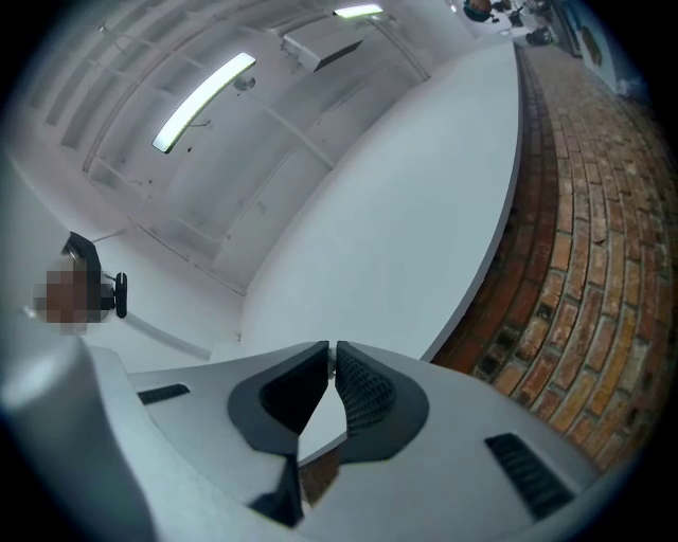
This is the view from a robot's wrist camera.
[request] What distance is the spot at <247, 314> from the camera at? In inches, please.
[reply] 47.8 in.
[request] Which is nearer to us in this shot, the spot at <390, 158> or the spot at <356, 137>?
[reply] It looks like the spot at <390, 158> is nearer.
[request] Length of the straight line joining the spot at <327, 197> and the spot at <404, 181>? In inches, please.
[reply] I'd say 28.2 in.
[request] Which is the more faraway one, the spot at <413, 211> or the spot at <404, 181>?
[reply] That's the spot at <404, 181>.
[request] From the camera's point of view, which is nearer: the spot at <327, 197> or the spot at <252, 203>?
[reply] It's the spot at <327, 197>.
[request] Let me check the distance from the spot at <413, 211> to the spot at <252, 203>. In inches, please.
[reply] 61.9 in
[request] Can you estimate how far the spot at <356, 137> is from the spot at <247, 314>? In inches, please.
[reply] Roughly 88.2 in.
